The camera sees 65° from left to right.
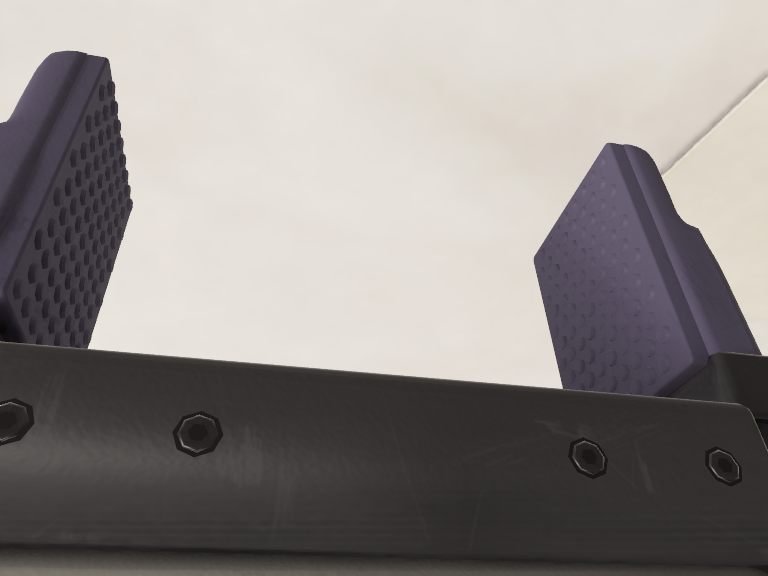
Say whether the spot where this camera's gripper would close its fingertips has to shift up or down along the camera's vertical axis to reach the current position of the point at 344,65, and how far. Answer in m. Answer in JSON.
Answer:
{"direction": "up", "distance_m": 0.130}

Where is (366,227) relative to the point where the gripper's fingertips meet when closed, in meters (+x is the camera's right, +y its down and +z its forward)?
(-0.011, -0.031, 0.425)

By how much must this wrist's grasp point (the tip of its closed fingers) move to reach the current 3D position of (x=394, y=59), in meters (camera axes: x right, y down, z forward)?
(0.013, -0.134, 0.289)

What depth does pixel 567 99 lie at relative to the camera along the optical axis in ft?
1.502

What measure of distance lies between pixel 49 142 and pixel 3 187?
12 mm

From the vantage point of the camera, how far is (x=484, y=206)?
0.545m

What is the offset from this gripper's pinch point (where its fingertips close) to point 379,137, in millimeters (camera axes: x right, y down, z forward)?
(2, -93, 343)

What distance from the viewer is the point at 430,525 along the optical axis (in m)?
0.061

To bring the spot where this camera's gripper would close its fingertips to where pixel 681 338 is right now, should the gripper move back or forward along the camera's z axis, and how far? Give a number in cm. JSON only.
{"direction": "back", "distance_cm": 3.4}

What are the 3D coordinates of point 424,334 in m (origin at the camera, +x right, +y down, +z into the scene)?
(0.048, 0.055, 0.712)

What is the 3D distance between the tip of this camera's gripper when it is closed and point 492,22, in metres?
0.322

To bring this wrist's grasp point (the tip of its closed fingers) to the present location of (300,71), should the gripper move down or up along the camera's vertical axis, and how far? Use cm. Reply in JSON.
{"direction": "up", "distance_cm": 12.6}

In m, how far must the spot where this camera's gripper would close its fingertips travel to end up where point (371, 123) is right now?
0.347

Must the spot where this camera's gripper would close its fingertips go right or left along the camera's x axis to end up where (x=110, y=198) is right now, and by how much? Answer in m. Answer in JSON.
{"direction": "left", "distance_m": 0.047}

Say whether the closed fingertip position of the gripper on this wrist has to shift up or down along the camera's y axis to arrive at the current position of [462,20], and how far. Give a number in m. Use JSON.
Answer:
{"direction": "up", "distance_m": 0.152}

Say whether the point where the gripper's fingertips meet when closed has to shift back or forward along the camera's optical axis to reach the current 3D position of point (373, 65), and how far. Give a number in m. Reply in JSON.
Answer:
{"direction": "forward", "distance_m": 0.292}

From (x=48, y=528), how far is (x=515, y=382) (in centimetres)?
81.5

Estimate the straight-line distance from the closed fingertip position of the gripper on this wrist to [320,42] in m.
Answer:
0.310

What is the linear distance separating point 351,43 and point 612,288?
34.1 cm

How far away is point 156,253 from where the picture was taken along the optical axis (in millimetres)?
559
